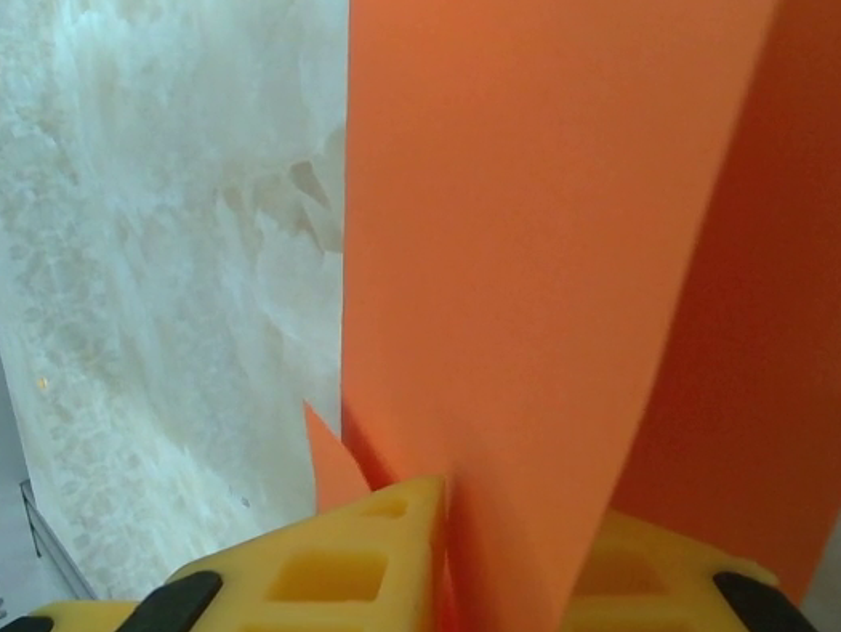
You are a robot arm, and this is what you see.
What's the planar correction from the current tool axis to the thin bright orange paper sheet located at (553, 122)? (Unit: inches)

0.5 in right, 2.0 in up

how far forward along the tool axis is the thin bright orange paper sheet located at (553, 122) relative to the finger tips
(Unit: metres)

0.024 m

